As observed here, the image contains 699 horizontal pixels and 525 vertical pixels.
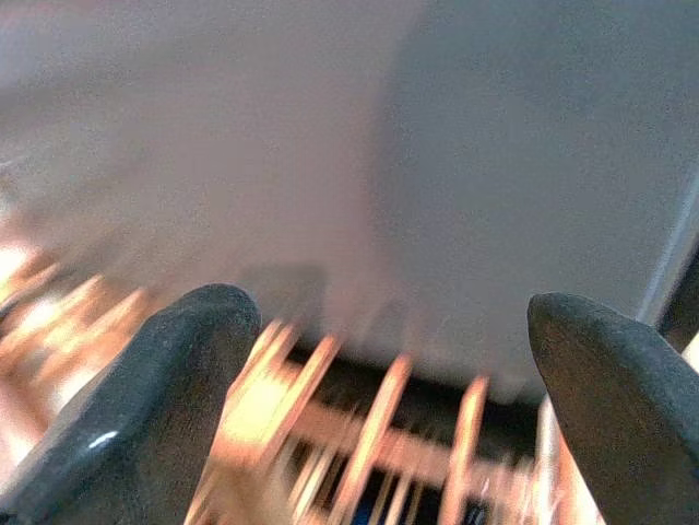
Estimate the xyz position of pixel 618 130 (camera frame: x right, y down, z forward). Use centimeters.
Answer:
(9.5, -4.9, 15.4)

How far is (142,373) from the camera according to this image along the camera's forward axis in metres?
0.061

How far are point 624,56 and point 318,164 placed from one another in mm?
128

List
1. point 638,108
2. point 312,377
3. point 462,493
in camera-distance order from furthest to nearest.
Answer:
point 312,377
point 462,493
point 638,108

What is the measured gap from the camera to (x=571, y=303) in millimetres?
87

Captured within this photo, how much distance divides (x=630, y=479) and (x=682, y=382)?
1.7 cm

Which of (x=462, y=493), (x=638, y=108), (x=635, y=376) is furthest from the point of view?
(x=462, y=493)

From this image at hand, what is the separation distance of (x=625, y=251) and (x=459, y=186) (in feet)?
0.236

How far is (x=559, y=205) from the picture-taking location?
0.583ft

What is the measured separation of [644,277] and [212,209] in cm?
22.0

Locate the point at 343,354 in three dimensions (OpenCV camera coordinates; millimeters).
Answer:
(-4, 58, 293)

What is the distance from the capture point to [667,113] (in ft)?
0.478

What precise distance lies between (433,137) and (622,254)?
0.091 meters

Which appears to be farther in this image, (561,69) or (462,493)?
(462,493)

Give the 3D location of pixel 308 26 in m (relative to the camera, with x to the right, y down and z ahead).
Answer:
(-0.016, -0.097, 0.176)

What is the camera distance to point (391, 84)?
177mm

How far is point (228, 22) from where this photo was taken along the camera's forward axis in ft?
0.613

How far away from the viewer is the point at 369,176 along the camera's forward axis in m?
0.205

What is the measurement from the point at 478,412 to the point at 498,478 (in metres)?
0.038

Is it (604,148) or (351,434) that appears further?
(351,434)

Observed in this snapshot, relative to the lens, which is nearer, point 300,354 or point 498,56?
point 498,56

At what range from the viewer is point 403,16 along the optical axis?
6.33 inches

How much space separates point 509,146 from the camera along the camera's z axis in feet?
0.564
